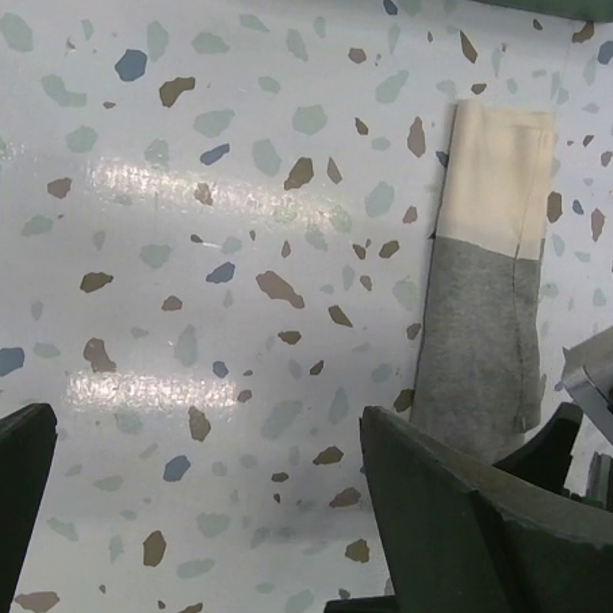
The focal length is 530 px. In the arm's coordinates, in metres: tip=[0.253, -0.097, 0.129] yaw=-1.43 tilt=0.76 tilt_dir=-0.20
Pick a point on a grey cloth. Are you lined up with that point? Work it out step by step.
Grey cloth: pixel (478, 395)
Going straight down, the gripper lands at: (143, 347)
Gap right in the picture ≈ 0.209 m
Gap up in the picture ≈ -0.041 m
Picture right, in the arm's axes = (cos(yaw), sin(yaw)) = (cos(-1.43), sin(-1.43)) = (0.140, -0.990)
Picture up, in the arm's axes = (-sin(yaw), cos(yaw)) = (0.990, 0.140)
Move = gap right × picture right + gap up × picture up = 0.209 × (0.140, -0.990) + (-0.041) × (0.990, 0.140) = (-0.011, -0.213) m
Target = tip + move = (0.253, -0.097) + (-0.011, -0.213) = (0.242, -0.310) m
Length of the move = √((-0.011)² + (-0.213)²) = 0.213 m
Lined up (within 0.02 m)? 0.213 ≥ 0.02, so no
